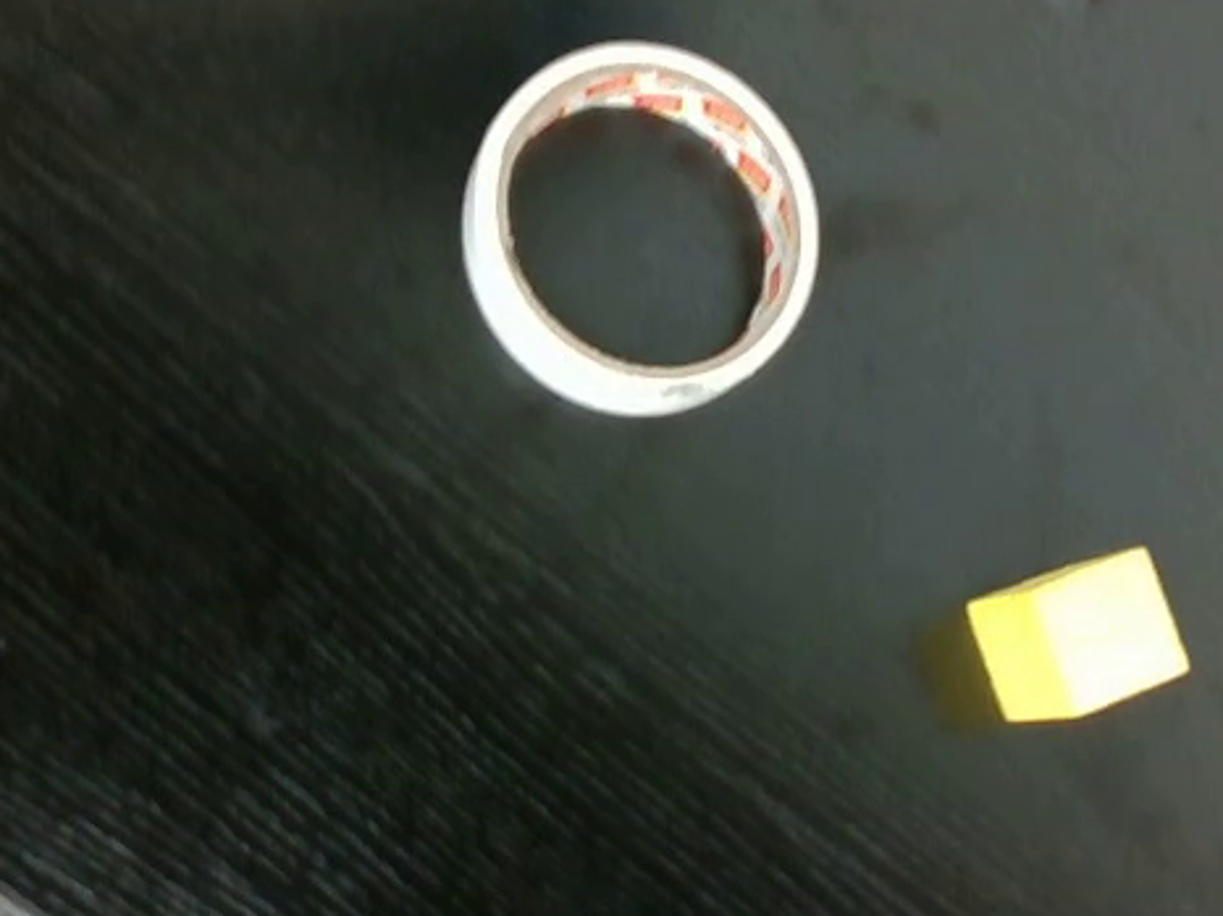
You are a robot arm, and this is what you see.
Q: Point to the tape roll.
A: (641, 224)
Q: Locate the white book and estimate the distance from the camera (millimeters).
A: not found
Q: Does the photo show a yellow cube? Write 1 for yes and 0 for no.
A: 1
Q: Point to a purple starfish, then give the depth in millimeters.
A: not in view
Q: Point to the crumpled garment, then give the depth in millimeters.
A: can't see any crumpled garment
